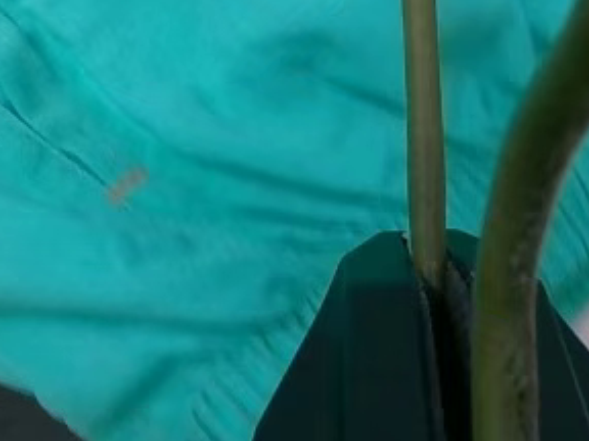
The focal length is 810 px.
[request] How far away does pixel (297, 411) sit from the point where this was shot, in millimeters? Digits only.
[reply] 67
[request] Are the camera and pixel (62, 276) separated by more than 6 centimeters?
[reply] yep
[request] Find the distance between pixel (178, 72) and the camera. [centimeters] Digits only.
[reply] 13.5
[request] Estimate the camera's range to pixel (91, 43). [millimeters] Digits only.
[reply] 140
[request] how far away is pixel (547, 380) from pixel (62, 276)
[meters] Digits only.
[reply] 0.086
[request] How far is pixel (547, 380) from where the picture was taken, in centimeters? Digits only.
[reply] 6.8
